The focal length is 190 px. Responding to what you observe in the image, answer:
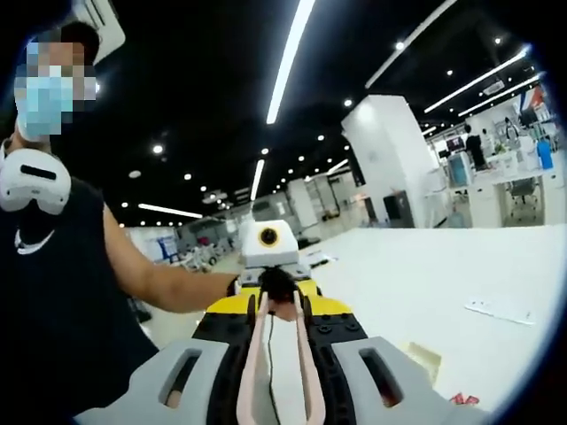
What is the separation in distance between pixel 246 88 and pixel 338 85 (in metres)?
1.46

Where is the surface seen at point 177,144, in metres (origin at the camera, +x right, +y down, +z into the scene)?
(-1.767, -1.197, 2.746)

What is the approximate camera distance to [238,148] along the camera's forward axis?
365.2 centimetres

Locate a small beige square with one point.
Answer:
(424,359)

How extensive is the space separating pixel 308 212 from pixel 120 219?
595.3 centimetres

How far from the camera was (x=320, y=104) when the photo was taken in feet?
9.43

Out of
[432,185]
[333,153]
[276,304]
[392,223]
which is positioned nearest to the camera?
[276,304]

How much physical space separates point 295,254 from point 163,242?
710.5cm

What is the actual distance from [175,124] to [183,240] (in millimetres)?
4893

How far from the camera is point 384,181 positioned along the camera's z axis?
9.450 feet

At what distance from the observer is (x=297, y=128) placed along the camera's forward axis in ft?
11.71

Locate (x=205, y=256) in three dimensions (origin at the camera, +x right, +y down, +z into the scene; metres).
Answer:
(-2.604, 1.492, 6.150)

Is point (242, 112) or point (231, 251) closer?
point (242, 112)

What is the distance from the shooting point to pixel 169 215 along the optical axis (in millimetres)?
5748

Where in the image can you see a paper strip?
(499,311)

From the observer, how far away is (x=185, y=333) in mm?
2196

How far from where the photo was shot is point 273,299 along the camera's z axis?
0.802ft

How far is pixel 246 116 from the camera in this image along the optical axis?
106.52 inches

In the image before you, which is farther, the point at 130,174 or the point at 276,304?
the point at 130,174
